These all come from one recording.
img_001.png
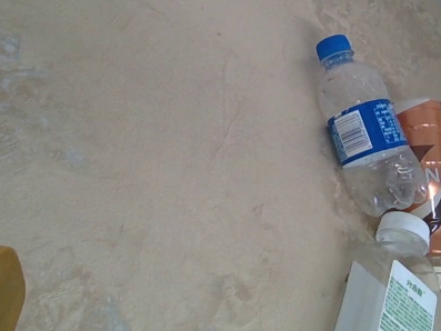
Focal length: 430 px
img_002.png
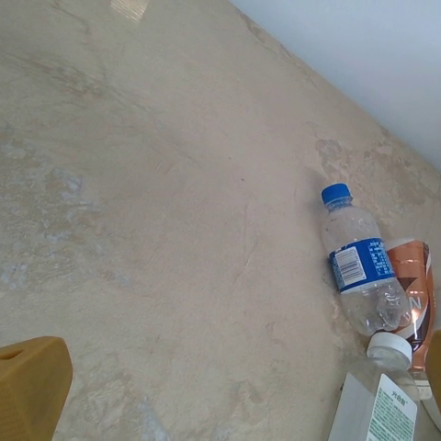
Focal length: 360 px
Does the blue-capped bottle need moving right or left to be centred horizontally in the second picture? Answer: left
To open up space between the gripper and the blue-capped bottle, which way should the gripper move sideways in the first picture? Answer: left
